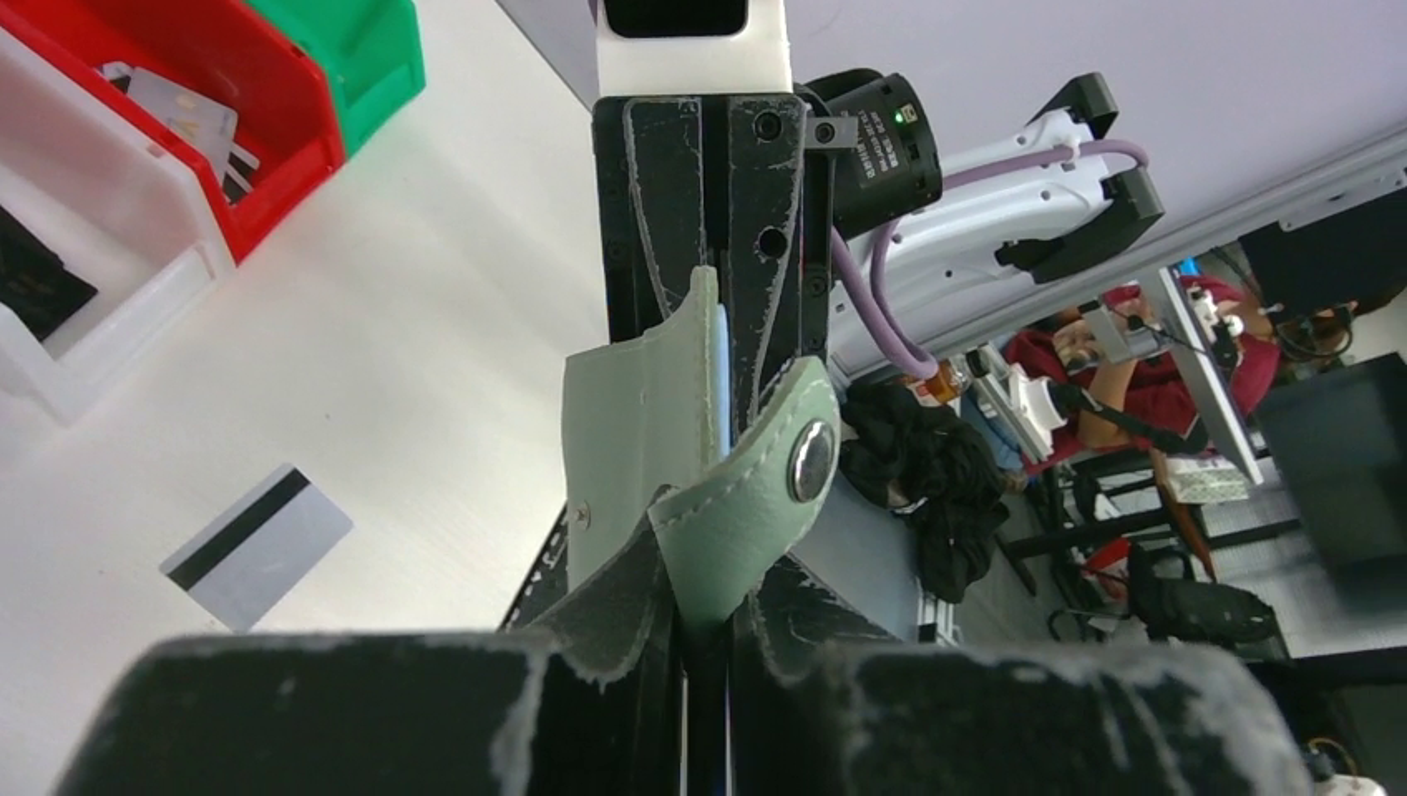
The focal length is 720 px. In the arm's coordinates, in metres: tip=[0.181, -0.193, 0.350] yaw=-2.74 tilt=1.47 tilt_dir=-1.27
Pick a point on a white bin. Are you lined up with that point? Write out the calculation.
White bin: pixel (105, 198)
Spot straight below the gripper: (222, 691)
Gap right in the picture ≈ -0.134 m
Gap up in the picture ≈ 0.225 m
Picture right, in the arm's axes = (cos(yaw), sin(yaw)) = (cos(-2.74), sin(-2.74)) = (-0.920, -0.391)
Picture up, in the arm's axes = (-sin(yaw), cos(yaw)) = (0.391, -0.920)
Move = gap right × picture right + gap up × picture up = -0.134 × (-0.920, -0.391) + 0.225 × (0.391, -0.920) = (0.211, -0.155) m
Goal = tip + move = (0.181, -0.193) + (0.211, -0.155) = (0.392, -0.348) m
Distance to move = √(0.211² + (-0.155)²) = 0.262 m
Lined up (within 0.02 m)? 0.262 ≥ 0.02, so no
